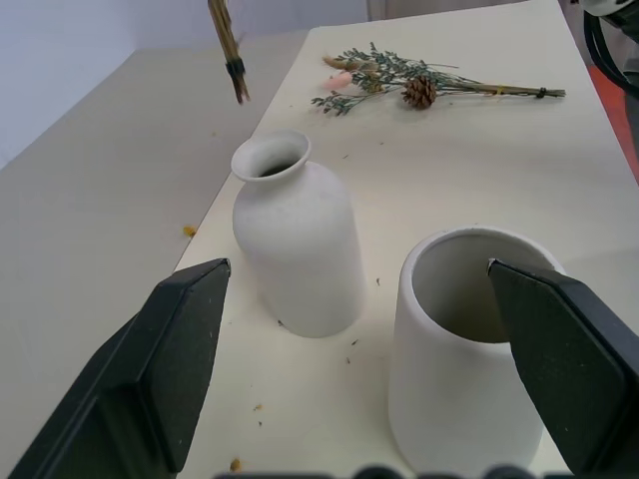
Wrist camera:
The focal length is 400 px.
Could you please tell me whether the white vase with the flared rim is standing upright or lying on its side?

Standing upright

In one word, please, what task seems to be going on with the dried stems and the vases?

Arranging

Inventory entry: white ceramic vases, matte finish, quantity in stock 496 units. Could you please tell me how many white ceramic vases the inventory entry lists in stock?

The inventory entry lists 496 units in stock.

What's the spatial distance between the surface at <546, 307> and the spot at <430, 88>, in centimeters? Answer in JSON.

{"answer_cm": 43.1}

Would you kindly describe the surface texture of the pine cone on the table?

Rough and scaly

